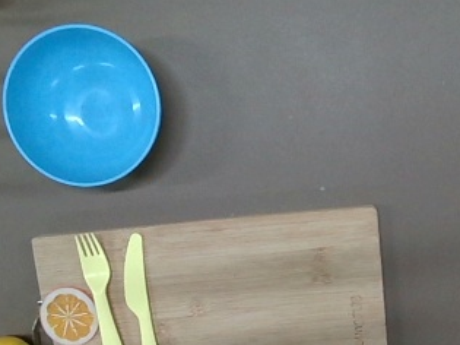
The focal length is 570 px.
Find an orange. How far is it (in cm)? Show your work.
Pixel: (66, 310)
Edges: (68, 288), (68, 344)
Apparent size = 344 - 288 = 56 px
Actual size ≈ 5.5 cm
Distance from the camera = focal length × actual size / apparent size = 570 × 5.5 / 56 = 56.0 cm
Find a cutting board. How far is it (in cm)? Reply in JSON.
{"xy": [267, 303], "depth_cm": 54.4}
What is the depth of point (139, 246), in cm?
53.5
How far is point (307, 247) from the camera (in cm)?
53.5
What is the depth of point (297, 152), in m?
0.534
